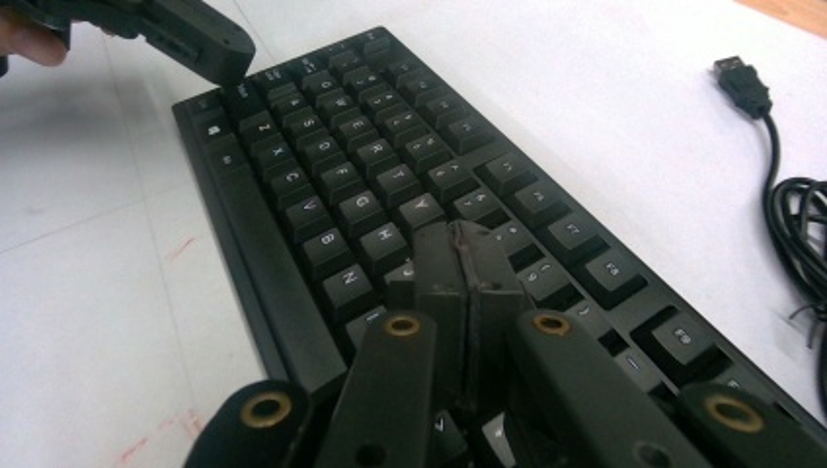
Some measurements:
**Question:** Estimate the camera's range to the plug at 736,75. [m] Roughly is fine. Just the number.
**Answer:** 0.23

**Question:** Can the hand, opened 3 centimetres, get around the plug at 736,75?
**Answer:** Yes.

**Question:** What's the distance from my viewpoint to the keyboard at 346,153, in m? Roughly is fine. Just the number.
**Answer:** 0.19

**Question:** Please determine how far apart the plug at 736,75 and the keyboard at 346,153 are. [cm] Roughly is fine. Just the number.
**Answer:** 21

